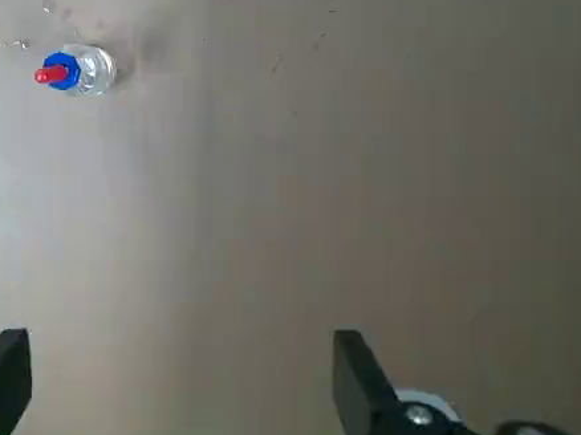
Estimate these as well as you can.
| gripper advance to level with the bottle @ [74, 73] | 34.8 cm |
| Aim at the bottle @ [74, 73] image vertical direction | up |
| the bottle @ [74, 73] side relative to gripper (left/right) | left |
